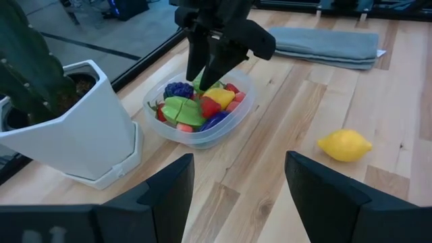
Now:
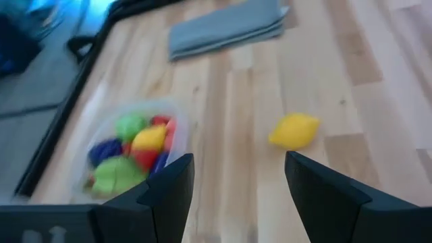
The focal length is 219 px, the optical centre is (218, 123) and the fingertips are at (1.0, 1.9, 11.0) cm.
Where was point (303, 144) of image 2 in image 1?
[346, 160]
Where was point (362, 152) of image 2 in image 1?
[401, 194]
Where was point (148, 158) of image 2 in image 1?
[210, 109]
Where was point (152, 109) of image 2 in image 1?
[229, 78]
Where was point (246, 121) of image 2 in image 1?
[302, 124]
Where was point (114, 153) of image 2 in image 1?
[185, 95]
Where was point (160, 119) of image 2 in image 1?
[232, 88]
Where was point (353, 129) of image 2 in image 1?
[401, 172]
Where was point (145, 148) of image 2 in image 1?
[212, 101]
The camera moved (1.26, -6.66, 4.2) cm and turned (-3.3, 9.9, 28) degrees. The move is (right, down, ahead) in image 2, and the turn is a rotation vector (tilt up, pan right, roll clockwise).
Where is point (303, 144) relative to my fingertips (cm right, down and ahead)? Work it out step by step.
In image 1: (346, 160)
Lens distortion: small
With the camera's turn undone = (346, 160) rotated by (3.3, -9.9, -28) degrees = (300, 95)
Shift in y = 95 - 144 = -49 px
Pixels from centre = 95 - 123 = -28 px
Depth = (focal length · move down - pixels from centre · move ahead) / shift = (219 · (-6.66) - (-28) · 4.2) / (-49) = (-1458.54 - (-117.6)) / (-49) = -1340.94 / (-49) = 27.4 cm
Right of the camera = (x - centre x) · depth / focal length = (303 - 218) · 27.4 / 219 = 10.6 cm
Down from the camera = (y - centre y) · depth / focal length = (144 - 123) · 27.4 / 219 = 2.6 cm
Offset = (right, down, depth) - fingertips = (10.6, 2.6, 27.4) - (1.0, 1.9, 11.0) = (9.6, 0.7, 16.4) cm
Is that point where the fingertips would close? no
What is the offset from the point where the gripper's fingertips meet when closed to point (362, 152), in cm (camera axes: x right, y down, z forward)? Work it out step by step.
In image 1: (401, 194)
Lens distortion: small
With the camera's turn undone = (401, 194) rotated by (3.3, -9.9, -28) degrees = (352, 100)
Shift in y = 100 - 152 = -52 px
Pixels from centre = 100 - 123 = -23 px
Depth = (focal length · move down - pixels from centre · move ahead) / shift = (219 · (-6.66) - (-23) · 4.2) / (-52) = (-1458.54 - (-96.6)) / (-52) = -1361.94 / (-52) = 26.2 cm
Right of the camera ≈ 17.5 cm
Down from the camera ≈ 3.5 cm
Offset = (right, down, depth) - fingertips = (17.5, 3.5, 26.2) - (1.0, 1.9, 11.0) = (16.5, 1.6, 15.2) cm
Is that point where the fingertips would close? no
